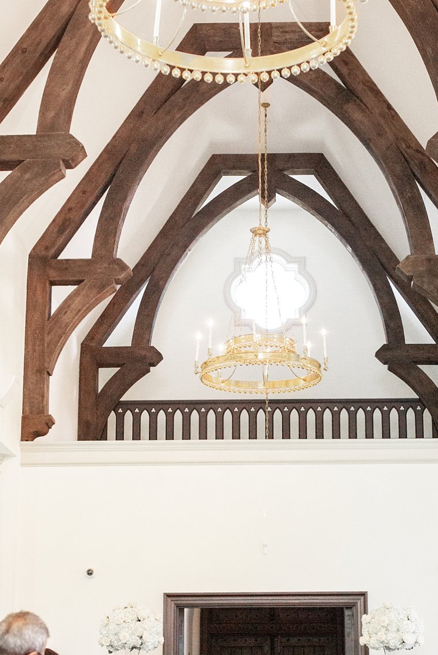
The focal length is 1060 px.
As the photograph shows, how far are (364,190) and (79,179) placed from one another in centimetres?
337

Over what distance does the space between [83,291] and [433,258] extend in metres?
3.34

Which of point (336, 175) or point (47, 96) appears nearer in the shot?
point (47, 96)

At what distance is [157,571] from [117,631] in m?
1.24

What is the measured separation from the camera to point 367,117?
33.8 feet

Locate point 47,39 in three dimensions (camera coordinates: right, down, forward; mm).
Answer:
(-1291, -2168, 8325)

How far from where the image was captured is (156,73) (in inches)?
401

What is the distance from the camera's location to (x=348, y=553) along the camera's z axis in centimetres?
1021

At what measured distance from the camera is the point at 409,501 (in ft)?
33.7

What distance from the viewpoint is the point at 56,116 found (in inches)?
318

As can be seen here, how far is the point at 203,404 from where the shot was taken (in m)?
11.5

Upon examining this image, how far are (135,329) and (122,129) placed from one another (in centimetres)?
263

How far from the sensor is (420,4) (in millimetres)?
8238

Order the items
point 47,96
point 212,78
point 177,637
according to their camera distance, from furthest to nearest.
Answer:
1. point 177,637
2. point 47,96
3. point 212,78

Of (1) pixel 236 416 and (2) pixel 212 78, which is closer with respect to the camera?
(2) pixel 212 78

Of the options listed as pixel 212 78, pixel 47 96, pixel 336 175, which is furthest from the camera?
pixel 336 175

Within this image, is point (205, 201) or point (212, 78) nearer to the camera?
point (212, 78)

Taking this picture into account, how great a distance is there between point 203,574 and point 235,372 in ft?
10.4

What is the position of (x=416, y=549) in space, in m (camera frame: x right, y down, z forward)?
(1.92, 2.16, 10.16)

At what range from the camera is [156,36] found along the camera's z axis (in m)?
5.31

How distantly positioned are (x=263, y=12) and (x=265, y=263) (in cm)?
247

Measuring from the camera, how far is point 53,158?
8.09 meters

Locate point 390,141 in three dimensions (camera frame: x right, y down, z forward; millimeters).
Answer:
(1637, -1764, 10205)
